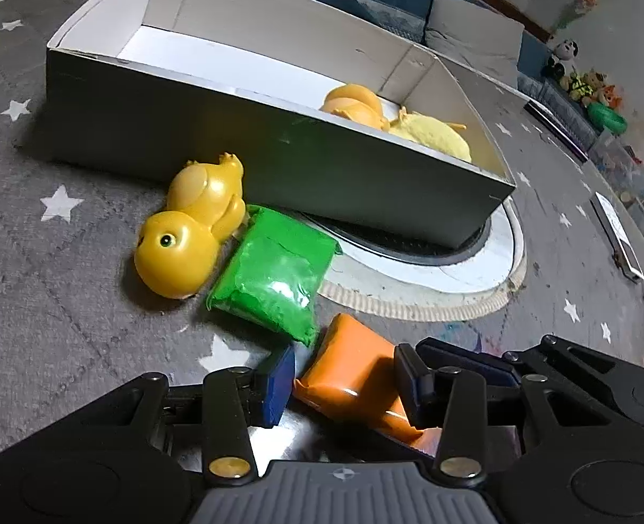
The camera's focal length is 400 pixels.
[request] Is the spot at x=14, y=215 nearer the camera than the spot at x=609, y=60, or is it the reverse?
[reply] spot at x=14, y=215
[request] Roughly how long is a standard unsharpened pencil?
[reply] about 19 cm
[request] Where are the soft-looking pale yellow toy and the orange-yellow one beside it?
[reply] They are both inside the open box.
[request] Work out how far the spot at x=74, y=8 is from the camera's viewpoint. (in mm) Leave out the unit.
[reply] 285
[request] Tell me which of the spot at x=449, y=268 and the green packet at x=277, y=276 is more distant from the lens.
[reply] spot at x=449, y=268
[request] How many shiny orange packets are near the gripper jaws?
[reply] just one
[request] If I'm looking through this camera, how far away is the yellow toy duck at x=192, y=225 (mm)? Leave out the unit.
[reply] 157
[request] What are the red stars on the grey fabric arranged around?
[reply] The stars on the grey fabric are white, not red, and they're scattered all over it.
